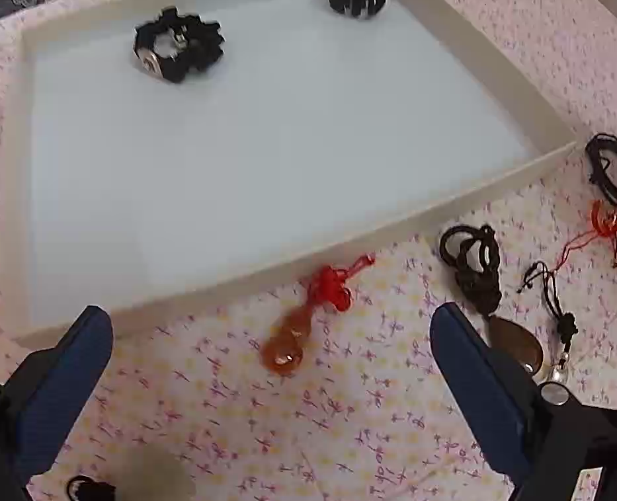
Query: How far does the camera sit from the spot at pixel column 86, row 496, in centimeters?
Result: 13.0 cm.
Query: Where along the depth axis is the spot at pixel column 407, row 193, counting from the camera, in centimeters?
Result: 22.5 cm or so.
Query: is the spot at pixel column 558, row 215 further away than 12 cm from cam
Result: Yes.
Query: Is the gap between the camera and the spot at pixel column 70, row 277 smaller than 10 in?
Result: Yes.
